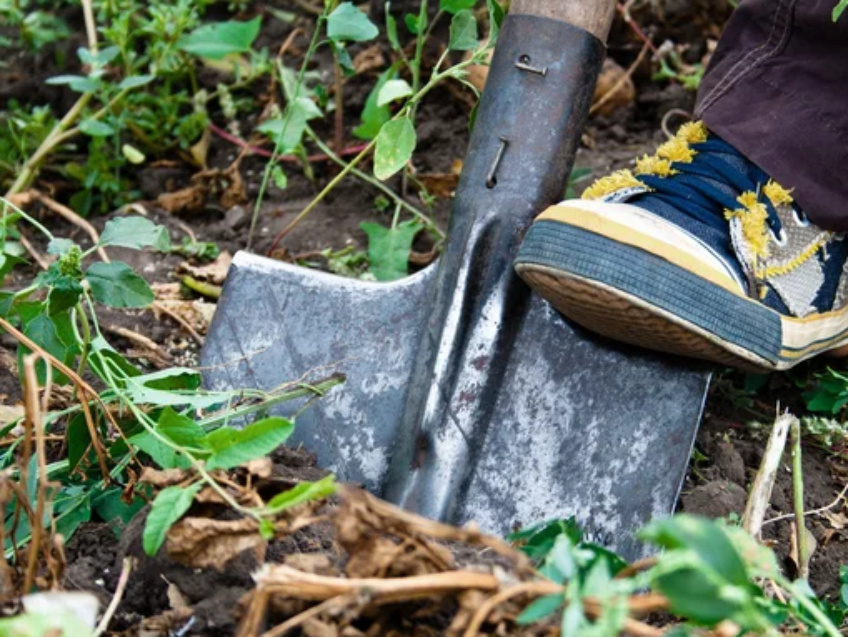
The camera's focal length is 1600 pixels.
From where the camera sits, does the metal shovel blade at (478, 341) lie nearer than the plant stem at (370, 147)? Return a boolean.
True
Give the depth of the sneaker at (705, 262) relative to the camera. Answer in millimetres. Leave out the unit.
702
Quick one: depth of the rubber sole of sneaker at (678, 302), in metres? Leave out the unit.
0.679
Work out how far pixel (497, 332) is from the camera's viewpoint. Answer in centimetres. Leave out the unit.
74.5
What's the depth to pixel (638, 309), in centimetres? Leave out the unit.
67.7
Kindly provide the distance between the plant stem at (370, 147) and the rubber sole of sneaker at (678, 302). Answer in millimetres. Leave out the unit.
249
